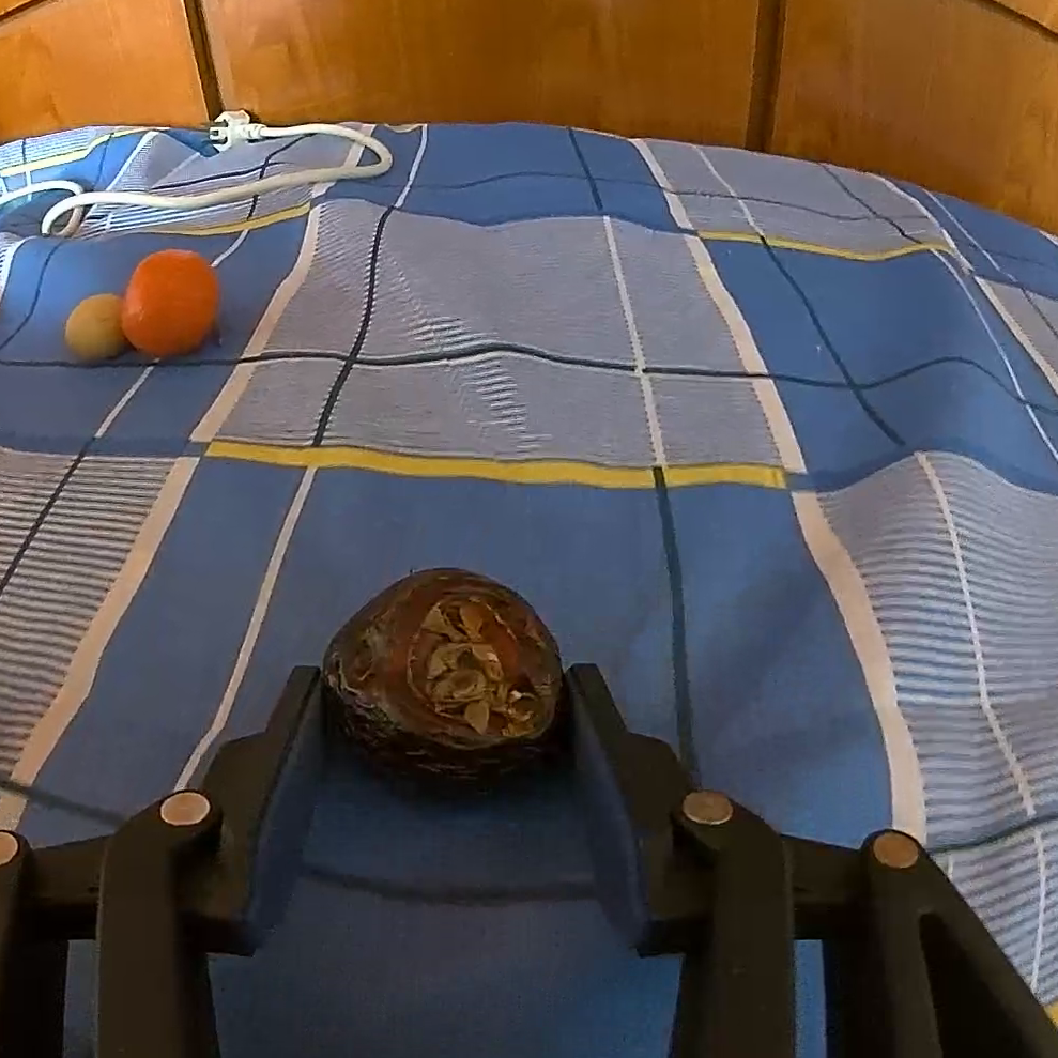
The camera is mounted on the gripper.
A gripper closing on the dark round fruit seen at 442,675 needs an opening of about 4.1 cm.
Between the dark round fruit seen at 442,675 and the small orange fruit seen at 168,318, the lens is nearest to the dark round fruit.
